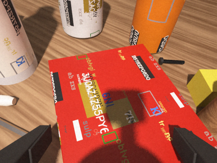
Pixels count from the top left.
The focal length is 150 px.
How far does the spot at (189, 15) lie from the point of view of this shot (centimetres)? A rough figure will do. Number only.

35

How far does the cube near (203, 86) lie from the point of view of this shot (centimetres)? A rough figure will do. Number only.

18

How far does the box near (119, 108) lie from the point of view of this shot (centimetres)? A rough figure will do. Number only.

15

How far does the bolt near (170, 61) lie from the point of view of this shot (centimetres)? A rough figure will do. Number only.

24

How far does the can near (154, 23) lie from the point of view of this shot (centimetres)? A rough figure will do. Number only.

21

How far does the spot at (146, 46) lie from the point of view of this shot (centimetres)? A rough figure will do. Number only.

24

